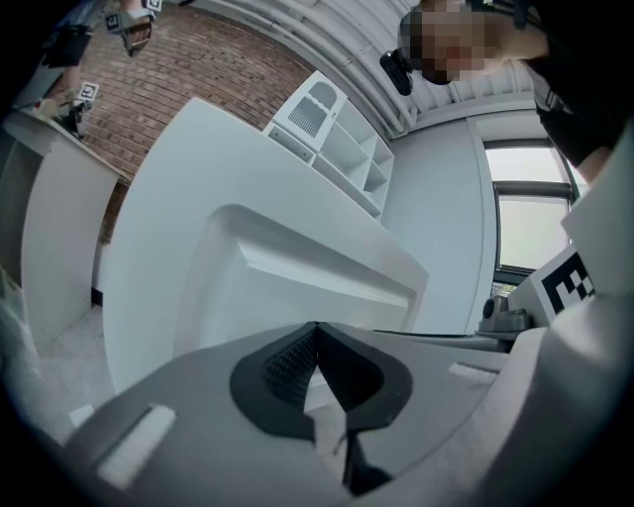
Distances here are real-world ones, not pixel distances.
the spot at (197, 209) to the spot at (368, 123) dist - 1455 millimetres
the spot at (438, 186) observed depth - 1147 millimetres
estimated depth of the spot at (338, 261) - 123 millimetres
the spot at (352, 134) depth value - 1117 millimetres
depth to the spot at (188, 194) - 67 millimetres
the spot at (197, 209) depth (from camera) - 70 millimetres
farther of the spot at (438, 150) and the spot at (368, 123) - the spot at (438, 150)
